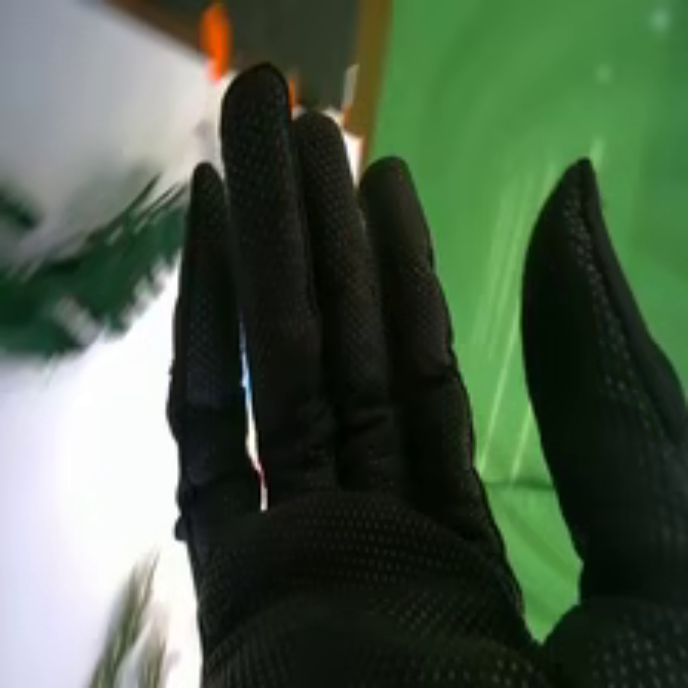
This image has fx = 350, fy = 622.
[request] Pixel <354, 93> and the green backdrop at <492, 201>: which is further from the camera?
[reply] the green backdrop at <492, 201>
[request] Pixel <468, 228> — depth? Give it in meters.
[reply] about 1.26 meters
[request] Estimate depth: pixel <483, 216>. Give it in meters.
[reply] about 1.24 meters
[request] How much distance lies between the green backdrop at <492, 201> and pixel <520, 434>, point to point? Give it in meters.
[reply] about 0.50 meters
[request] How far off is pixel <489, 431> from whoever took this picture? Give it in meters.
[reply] about 1.32 meters
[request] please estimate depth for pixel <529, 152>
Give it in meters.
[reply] about 1.18 meters
